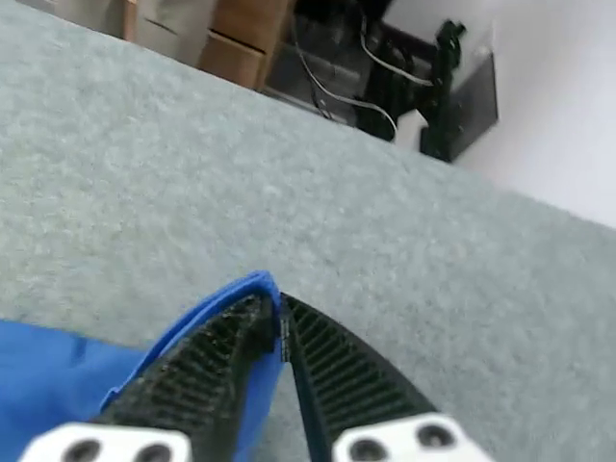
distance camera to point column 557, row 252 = 43.3 cm
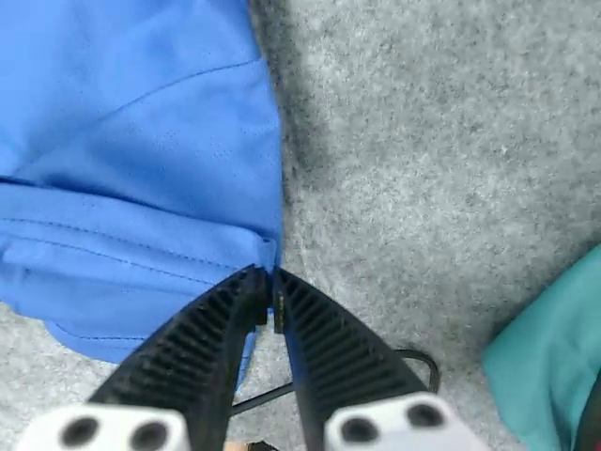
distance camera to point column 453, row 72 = 15.2 cm
